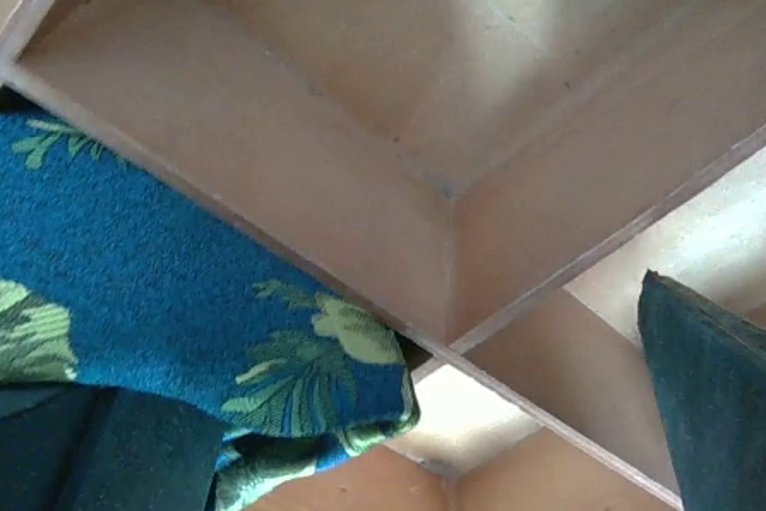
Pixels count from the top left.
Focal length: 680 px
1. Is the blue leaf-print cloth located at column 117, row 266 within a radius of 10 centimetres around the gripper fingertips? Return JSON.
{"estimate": true}
